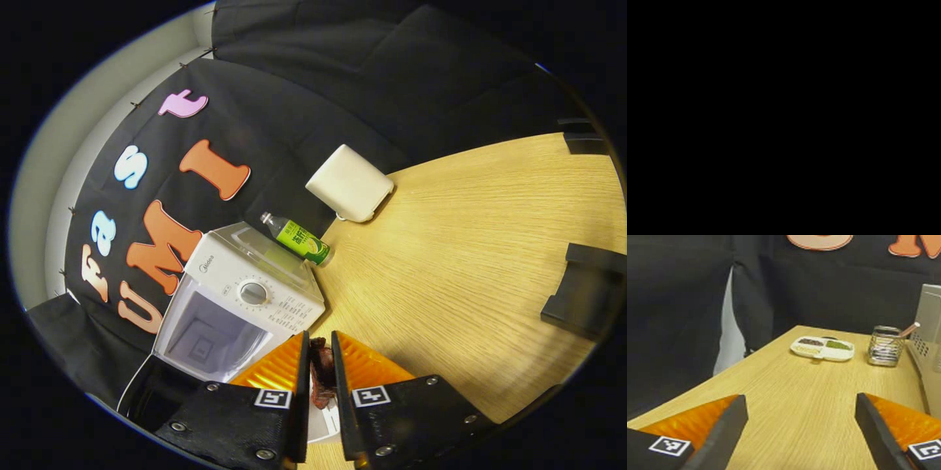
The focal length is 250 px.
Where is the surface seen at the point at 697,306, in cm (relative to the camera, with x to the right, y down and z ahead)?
(-37.1, -21.0, 98.9)

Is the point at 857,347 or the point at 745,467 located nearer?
the point at 745,467

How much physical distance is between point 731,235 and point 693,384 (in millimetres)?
815

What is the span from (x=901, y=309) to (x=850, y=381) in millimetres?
471

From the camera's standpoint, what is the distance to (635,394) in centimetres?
79.3

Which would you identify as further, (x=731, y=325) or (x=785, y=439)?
(x=731, y=325)

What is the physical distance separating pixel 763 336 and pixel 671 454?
3.680ft

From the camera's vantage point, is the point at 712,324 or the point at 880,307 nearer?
the point at 880,307

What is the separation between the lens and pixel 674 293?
84.5 cm

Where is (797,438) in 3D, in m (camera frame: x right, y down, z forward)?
(0.016, 0.139, 0.328)

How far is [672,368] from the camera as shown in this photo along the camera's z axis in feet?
3.11

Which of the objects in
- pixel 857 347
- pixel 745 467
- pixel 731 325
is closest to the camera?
pixel 745 467

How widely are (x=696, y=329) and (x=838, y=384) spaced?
74.7cm

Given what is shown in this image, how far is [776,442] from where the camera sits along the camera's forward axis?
0.32 metres

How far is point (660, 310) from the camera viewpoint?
2.660 feet

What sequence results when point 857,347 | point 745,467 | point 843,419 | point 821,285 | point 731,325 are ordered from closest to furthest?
point 745,467
point 843,419
point 857,347
point 821,285
point 731,325

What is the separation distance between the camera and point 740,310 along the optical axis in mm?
1122

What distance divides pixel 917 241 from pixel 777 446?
850 mm

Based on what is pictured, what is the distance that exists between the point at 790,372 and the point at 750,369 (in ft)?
0.28

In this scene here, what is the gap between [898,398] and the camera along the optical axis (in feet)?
1.45

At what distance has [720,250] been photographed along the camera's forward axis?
1006 millimetres

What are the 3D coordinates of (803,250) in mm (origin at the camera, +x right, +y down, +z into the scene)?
(76, -465, 908)

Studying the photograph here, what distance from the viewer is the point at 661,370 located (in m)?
0.90
